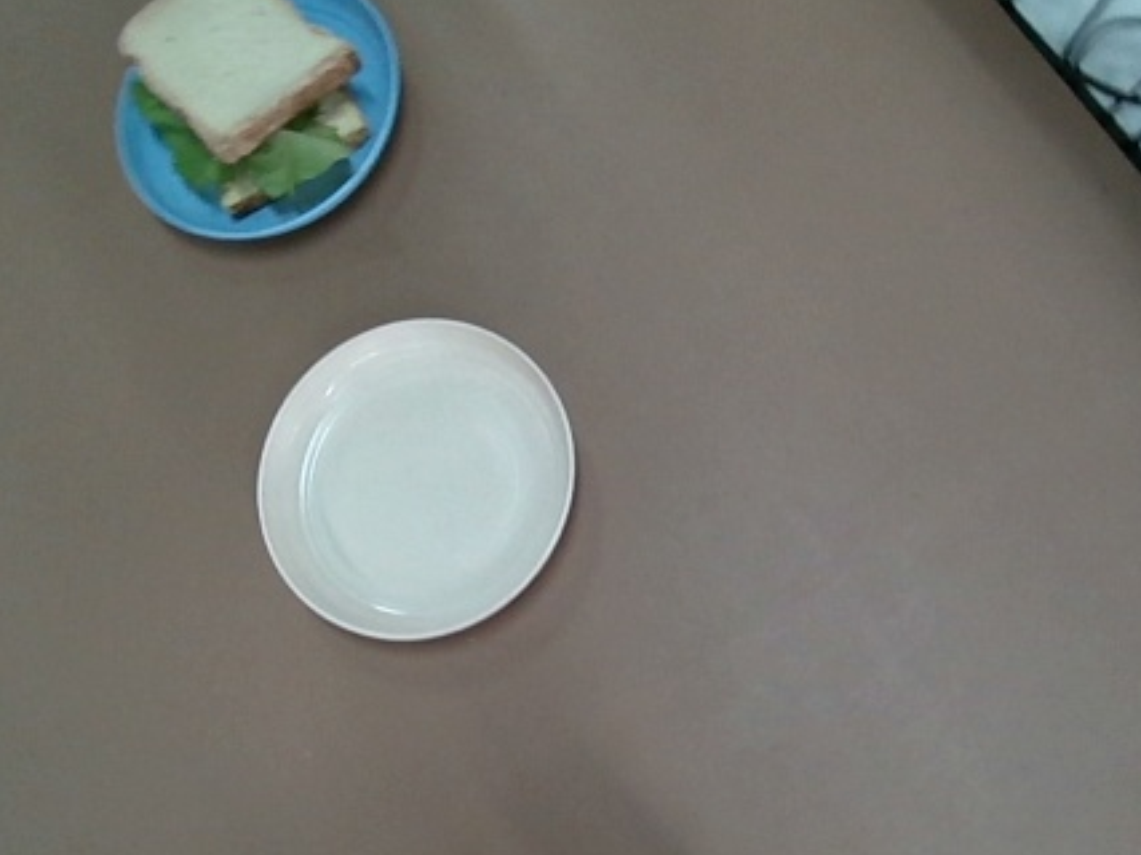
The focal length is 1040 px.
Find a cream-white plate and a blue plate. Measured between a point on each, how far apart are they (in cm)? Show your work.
Cream-white plate: pixel (418, 455), depth ≈ 64.1 cm
Blue plate: pixel (330, 4), depth ≈ 69.8 cm
Difference in the image plane ≈ 32.4 cm
Depth difference = 69.8 - 64.1 = 5.7 cm
Distance = sqrt(difference in the image plane^2 + depth difference^2) = sqrt(32.4^2 + 5.7^2) = 32.9 cm
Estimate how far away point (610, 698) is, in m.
0.60
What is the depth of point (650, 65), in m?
0.67
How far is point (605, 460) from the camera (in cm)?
62.9
